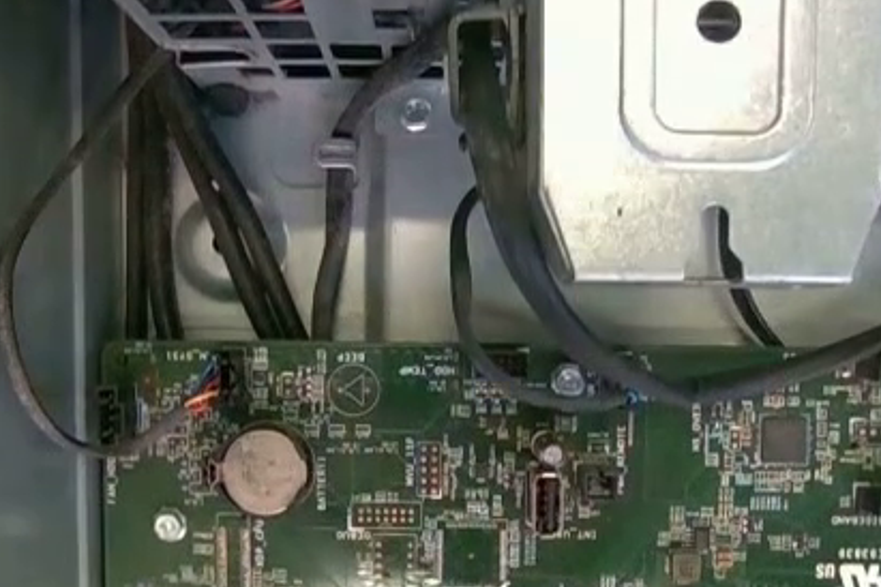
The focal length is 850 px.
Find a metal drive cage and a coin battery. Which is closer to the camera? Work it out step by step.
Metal drive cage: pixel (714, 80), depth: about 11.6 cm
Coin battery: pixel (266, 470), depth: about 19.6 cm
Compare the depths: 11.6 < 19.6
Closer: metal drive cage
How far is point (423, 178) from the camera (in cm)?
21.1
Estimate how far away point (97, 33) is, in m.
0.19
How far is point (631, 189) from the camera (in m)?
0.12
